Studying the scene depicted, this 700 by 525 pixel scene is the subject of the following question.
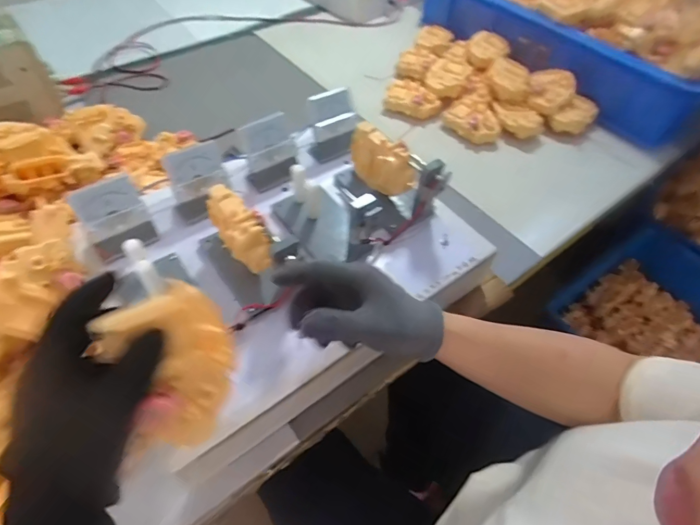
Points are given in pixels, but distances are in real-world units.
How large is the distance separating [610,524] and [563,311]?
32.41 inches

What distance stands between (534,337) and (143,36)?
103.0 centimetres

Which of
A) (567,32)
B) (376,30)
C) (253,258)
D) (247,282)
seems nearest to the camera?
(253,258)

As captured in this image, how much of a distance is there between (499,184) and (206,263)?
0.576 meters

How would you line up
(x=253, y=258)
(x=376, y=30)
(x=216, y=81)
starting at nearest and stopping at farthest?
1. (x=253, y=258)
2. (x=216, y=81)
3. (x=376, y=30)

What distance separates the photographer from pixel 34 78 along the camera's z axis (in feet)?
2.010

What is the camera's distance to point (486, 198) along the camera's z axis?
0.822m

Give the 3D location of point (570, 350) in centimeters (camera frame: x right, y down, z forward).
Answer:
(18.9, 7.6, 36.6)

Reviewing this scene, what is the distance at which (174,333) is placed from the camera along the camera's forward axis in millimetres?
249

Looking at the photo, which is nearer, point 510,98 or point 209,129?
point 510,98

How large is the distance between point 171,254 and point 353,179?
0.781 ft

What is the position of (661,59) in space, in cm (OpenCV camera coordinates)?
(52.5, -34.5, 71.2)

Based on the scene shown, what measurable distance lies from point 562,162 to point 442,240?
0.382 metres

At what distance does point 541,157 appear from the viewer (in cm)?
72.0

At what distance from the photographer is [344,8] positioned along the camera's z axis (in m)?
1.033

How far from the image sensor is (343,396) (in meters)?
0.441

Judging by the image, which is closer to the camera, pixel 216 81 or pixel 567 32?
pixel 567 32

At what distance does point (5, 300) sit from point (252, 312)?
0.220 meters

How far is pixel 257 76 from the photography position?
0.779m

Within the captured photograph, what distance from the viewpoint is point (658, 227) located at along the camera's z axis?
3.671 feet

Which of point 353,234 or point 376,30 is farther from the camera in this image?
point 376,30

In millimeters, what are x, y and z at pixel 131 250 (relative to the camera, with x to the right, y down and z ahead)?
(-212, -12, 391)

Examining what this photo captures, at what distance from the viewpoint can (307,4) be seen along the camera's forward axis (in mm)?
1051
